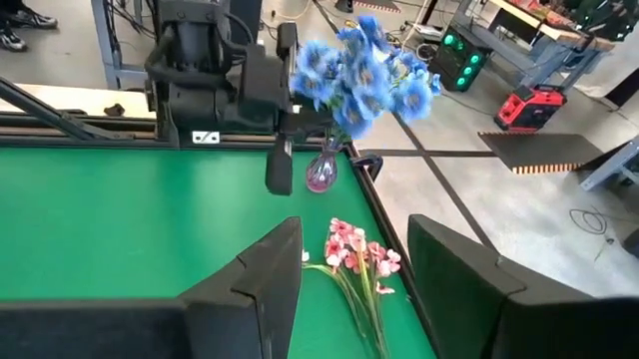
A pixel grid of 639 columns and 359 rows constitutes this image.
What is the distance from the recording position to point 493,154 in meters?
2.546

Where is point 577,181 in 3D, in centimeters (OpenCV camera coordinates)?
(207.2, 4.0, 256.2)

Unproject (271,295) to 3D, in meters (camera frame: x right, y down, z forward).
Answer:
(-0.010, 0.025, 0.068)

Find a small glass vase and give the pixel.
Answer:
[319,172]

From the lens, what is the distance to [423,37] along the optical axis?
373.7 cm

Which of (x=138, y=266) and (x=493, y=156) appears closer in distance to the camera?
(x=138, y=266)

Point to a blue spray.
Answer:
(361,74)

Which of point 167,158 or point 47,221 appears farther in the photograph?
point 167,158

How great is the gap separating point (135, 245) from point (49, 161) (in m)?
0.231

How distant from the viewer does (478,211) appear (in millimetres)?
2014

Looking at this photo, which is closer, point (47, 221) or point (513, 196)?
point (47, 221)

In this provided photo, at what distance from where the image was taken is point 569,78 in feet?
9.388

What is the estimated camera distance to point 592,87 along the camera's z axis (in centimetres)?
400.6

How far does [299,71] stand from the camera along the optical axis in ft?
1.216

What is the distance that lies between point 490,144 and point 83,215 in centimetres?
279.9

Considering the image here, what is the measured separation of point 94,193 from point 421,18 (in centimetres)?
428.7

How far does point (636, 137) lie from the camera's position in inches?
89.48

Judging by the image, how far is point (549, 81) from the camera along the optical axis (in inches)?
111.21

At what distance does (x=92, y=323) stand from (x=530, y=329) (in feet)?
0.204
